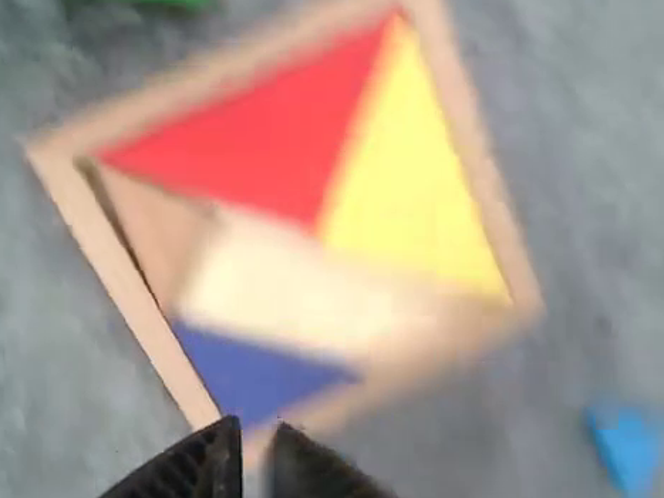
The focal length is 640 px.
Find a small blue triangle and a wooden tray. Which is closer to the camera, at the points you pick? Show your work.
Small blue triangle: pixel (629, 446), depth ≈ 23.9 cm
Wooden tray: pixel (114, 275), depth ≈ 19.5 cm
Compare the depths: 19.5 < 23.9
Closer to the camera: wooden tray
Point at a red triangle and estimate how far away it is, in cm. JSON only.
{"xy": [250, 140], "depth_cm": 19.2}
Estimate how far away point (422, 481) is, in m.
0.236
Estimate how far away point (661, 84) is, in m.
0.214
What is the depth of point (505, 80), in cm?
20.4
